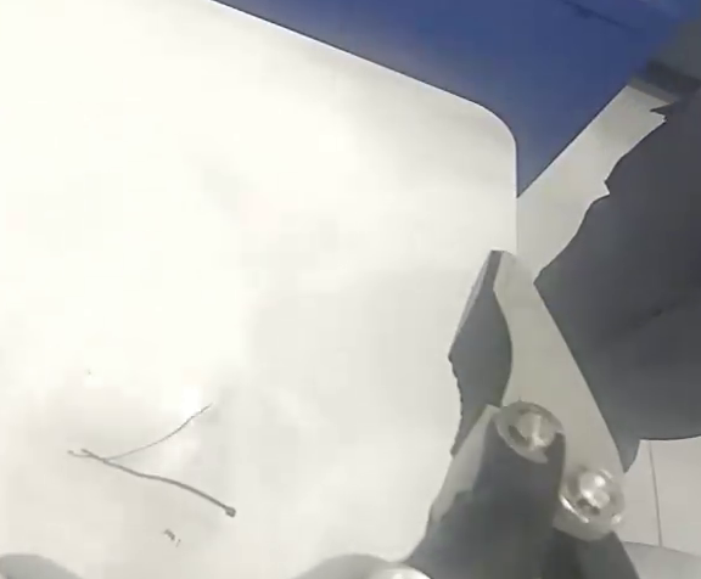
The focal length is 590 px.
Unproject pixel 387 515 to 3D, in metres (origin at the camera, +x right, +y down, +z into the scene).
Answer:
(0.021, 0.140, 0.392)

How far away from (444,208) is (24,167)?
1.210 ft

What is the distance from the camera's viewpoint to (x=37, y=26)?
48.6cm

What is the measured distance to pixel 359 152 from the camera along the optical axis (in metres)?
0.560

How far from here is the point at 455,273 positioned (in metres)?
0.523

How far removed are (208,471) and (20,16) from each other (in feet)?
1.494

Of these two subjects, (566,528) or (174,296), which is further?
(174,296)

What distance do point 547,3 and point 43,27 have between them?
0.521 m

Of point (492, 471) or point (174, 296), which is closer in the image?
point (492, 471)

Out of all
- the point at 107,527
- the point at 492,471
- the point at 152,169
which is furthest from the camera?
the point at 152,169

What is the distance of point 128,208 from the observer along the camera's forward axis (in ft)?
1.407

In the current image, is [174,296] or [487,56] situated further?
[487,56]

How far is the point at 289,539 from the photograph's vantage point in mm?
359

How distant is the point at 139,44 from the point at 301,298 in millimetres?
307

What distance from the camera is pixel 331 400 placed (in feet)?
1.367

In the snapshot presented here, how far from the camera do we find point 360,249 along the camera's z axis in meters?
0.497

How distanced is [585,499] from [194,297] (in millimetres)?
353

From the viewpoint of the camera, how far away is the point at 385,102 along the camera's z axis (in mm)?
614

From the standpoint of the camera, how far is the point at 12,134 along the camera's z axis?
1.369 feet

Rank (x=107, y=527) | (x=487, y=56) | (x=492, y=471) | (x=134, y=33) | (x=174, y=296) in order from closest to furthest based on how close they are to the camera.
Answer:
(x=492, y=471)
(x=107, y=527)
(x=174, y=296)
(x=134, y=33)
(x=487, y=56)

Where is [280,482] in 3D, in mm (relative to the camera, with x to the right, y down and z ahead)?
(-43, 120, 374)

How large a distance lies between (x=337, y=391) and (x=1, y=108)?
0.353 meters

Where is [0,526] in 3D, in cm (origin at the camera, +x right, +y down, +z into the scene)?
(-18.8, 13.3, 29.4)
